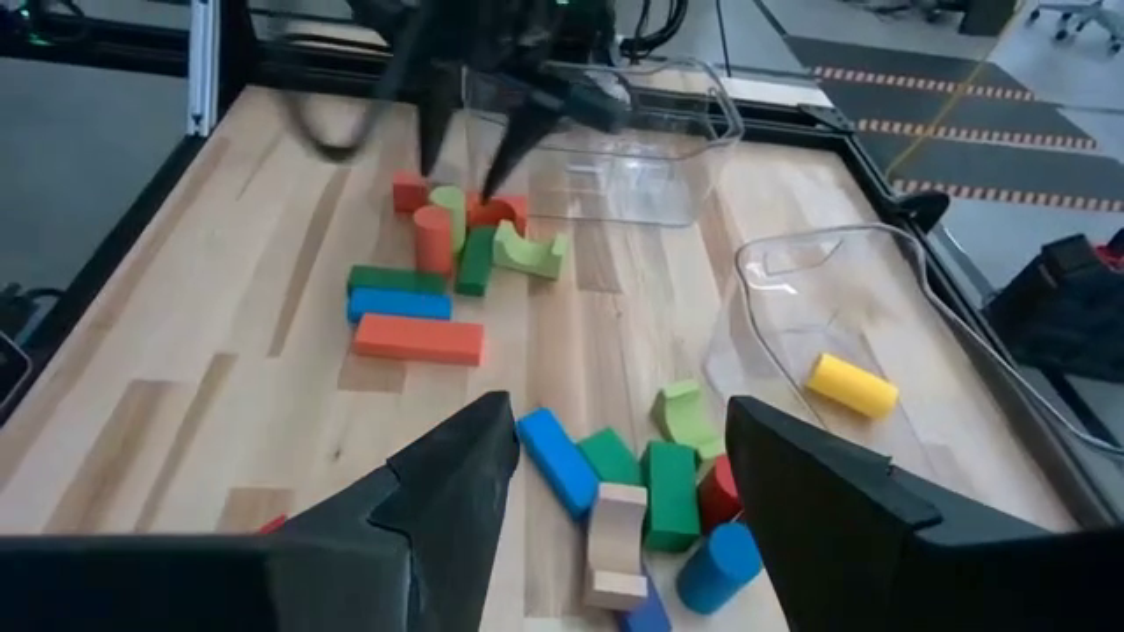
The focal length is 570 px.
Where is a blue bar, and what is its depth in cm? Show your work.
Position in the image: (373, 301)
Edges: (348, 306), (452, 306)
Size in the image = 452 - 348 = 104 px
True size ≈ 7.7 cm
Distance from the camera = focal length · true size / size in the image = 570 · 7.7 / 104 = 42.2 cm
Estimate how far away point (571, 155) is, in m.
0.515
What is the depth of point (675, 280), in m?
0.528
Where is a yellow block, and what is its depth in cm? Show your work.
Position in the image: (840, 380)
Edges: (813, 368), (894, 406)
Size in the image = √((894 - 813)² + (406 - 368)²) = 89 px
True size ≈ 6.5 cm
Distance from the camera = focal length · true size / size in the image = 570 · 6.5 / 89 = 41.6 cm
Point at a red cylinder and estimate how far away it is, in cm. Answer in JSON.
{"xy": [720, 506], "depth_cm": 33.1}
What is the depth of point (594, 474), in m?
0.365
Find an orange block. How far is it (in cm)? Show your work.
Position in the image: (392, 336)
Edges: (355, 333), (482, 346)
Size in the image = √((482 - 355)² + (346 - 333)²) = 128 px
True size ≈ 9.3 cm
Distance from the camera = focal length · true size / size in the image = 570 · 9.3 / 128 = 41.4 cm
